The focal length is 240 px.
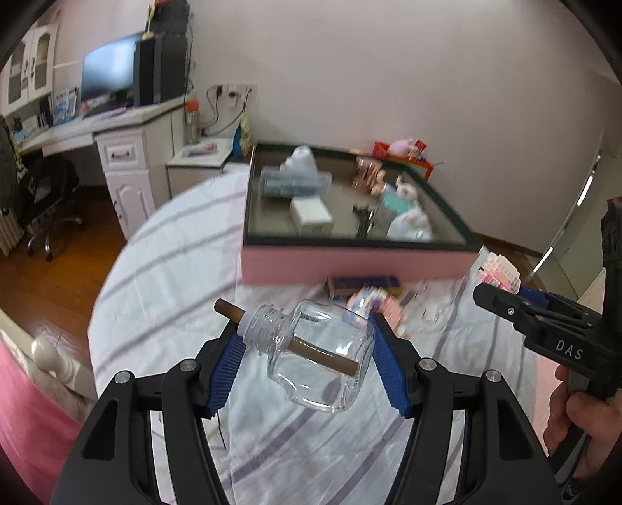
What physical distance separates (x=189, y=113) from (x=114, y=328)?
4.197ft

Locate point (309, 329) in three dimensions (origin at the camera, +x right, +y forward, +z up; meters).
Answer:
(0.002, 0.112, -0.036)

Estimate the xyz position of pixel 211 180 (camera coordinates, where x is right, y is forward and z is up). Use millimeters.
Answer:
(-149, 346, 119)

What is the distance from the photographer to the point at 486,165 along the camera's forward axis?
1.314 meters

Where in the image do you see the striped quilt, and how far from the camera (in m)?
(163,248), 0.227 m

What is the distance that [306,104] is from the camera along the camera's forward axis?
3.744 feet

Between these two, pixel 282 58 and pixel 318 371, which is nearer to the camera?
pixel 318 371

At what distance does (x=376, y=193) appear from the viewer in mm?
360

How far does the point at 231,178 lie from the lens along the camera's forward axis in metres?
0.358

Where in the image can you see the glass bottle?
(319, 361)

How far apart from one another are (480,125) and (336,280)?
1.719 metres

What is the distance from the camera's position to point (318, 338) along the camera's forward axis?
10.9 cm

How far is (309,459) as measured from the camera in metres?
0.116

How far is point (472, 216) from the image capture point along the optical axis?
5.373 ft

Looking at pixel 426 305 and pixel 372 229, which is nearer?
pixel 426 305

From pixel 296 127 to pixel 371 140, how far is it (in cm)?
45.4

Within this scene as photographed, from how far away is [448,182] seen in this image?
1.451 metres

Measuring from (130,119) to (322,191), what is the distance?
0.932 m

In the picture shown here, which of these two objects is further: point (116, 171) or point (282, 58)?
point (282, 58)
